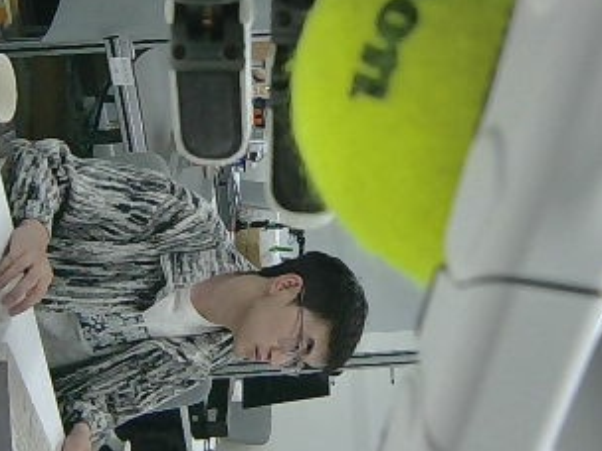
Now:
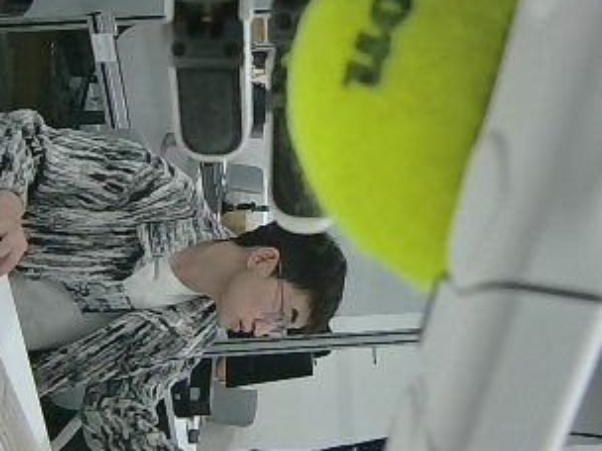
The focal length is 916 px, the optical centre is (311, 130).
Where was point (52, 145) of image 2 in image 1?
[78, 174]
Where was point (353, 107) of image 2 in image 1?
moved
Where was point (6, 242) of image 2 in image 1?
[33, 273]
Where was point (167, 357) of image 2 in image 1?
[189, 382]
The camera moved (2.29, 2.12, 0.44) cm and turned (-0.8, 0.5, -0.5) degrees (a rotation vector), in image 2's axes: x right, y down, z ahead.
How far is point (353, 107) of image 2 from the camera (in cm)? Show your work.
In image 1: it moved, so can't triangulate
Depth ≈ 11.4 cm
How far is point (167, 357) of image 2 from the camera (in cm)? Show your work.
In image 1: (189, 382)
Lens distortion: small
Without the rotation = (189, 382) rotated by (0.8, -0.5, 0.5) degrees = (179, 367)
Parallax in x = 179 - 167 = 12 px
Pixels from centre = 179 - 311 = -132 px
Depth = (focal length × move right - pixels from centre × move ahead) / parallax = (916 × 2.29 - (-132) × 0.44) / 12 = (2097.64 - (-58.08)) / 12 = 2155.72 / 12 = 179.6 cm
